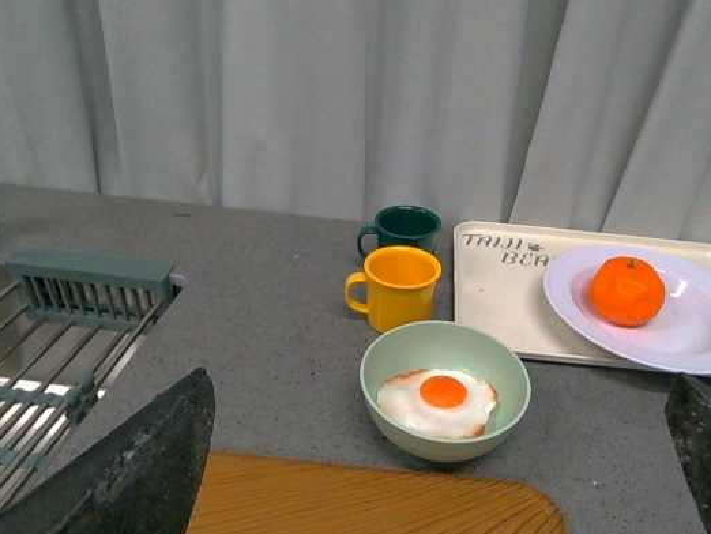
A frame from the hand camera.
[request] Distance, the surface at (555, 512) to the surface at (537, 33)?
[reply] About 51.5 cm.
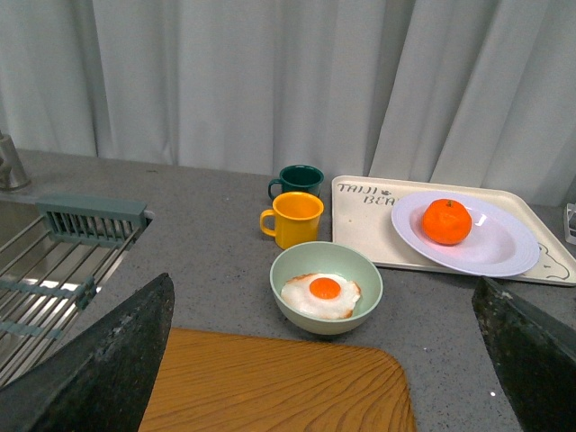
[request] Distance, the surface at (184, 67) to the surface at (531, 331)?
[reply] About 70.7 cm.
